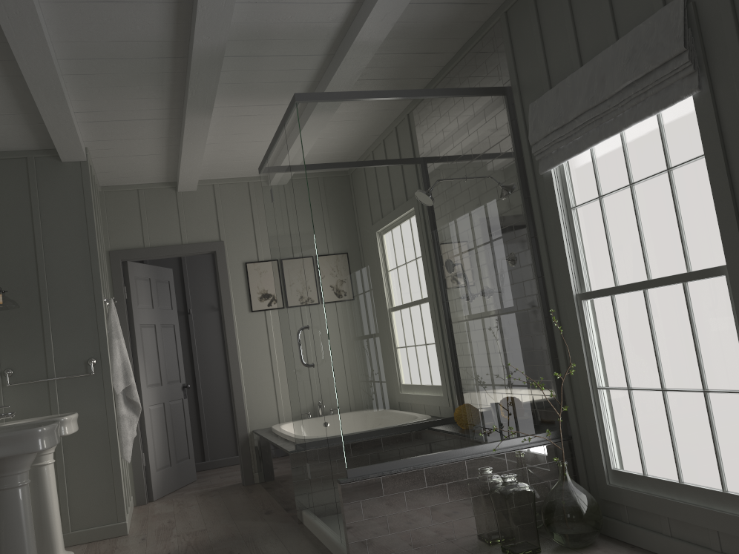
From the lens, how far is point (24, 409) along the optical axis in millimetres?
4332

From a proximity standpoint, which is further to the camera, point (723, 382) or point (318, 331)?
point (318, 331)

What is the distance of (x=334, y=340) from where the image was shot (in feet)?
10.4

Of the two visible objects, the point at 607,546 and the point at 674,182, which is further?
the point at 607,546

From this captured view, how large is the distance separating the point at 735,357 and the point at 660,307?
38 centimetres

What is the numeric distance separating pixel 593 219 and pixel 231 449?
5019mm

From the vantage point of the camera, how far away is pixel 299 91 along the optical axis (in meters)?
4.33

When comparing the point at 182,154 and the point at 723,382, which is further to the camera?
the point at 182,154

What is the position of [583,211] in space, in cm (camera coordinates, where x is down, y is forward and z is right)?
(-31, 325, 103)

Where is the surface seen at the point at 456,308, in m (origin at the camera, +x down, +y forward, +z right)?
(0.16, 3.39, 0.44)

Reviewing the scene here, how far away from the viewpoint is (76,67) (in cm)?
350

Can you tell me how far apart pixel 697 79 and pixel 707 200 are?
17.6 inches

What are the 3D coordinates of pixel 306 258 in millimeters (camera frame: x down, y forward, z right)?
(-97, 3425, -333)

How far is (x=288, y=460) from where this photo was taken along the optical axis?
423cm

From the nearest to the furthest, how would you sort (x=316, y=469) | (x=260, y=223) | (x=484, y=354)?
(x=484, y=354), (x=316, y=469), (x=260, y=223)

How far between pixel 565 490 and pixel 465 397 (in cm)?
62

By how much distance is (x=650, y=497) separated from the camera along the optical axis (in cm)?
292

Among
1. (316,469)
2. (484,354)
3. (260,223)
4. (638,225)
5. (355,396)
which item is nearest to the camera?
(638,225)

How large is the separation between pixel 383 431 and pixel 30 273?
2874mm

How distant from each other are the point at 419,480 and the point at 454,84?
247 cm

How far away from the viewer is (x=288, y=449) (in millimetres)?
4276

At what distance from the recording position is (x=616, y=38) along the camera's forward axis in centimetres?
285

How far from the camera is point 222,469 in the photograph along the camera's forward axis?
6721 mm
